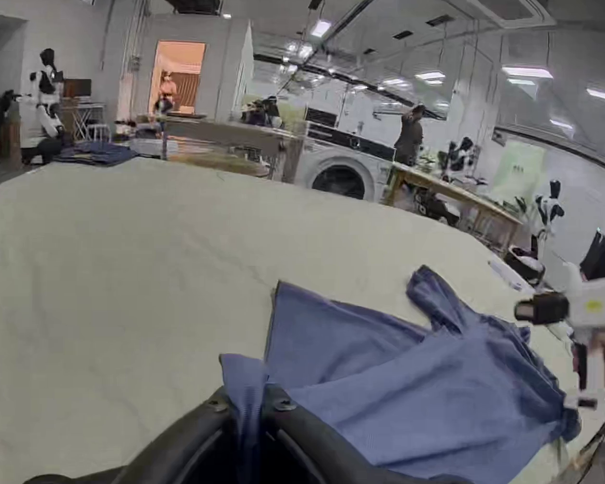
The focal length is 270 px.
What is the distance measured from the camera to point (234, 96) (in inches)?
218.15

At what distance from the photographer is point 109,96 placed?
4185 millimetres

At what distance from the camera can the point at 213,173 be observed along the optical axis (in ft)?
3.13

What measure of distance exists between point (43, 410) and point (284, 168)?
5.804ft

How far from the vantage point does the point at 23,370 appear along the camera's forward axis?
0.14 meters

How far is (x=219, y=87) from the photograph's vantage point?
5.33 metres

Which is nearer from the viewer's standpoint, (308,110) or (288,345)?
(288,345)

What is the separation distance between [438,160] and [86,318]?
6416mm

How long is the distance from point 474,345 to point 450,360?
3.46 inches

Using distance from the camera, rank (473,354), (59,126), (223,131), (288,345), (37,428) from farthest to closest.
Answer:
(59,126) > (223,131) > (473,354) > (288,345) > (37,428)

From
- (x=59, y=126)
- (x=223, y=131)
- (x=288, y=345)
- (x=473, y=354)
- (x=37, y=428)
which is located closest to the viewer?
(x=37, y=428)

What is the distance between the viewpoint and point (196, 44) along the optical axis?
15.741 ft

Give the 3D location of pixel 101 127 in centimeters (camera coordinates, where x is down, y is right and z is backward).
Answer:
(-179.7, -283.7, -306.0)

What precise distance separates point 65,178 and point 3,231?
1.152 feet

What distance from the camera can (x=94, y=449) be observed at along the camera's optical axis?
121 millimetres

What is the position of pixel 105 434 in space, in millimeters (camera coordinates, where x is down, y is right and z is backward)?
(150, -145, -136)

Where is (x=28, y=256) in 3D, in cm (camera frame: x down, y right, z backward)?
(1.1, -40.1, -26.3)

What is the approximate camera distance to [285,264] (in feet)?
1.56

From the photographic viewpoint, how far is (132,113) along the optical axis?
4.93 meters

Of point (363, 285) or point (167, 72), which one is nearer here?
point (363, 285)

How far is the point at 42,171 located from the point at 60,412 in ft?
2.79

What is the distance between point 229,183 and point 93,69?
5.97 m

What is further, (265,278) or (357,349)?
(265,278)
